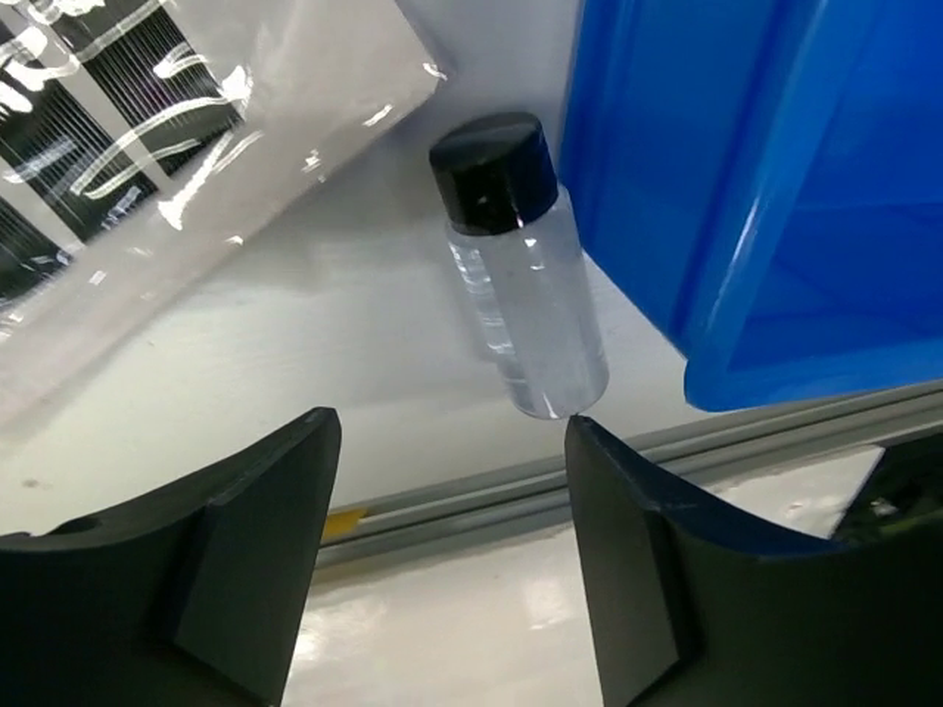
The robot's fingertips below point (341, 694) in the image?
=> No.
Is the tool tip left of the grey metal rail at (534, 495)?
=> Yes
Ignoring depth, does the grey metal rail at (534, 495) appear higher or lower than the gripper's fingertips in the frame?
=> In the frame, the grey metal rail at (534, 495) appears lower than the gripper's fingertips.
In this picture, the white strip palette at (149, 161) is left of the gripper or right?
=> Left, that's it.
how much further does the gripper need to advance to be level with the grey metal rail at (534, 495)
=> 1.5 inches forward.
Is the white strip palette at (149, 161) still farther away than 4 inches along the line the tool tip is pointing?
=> No
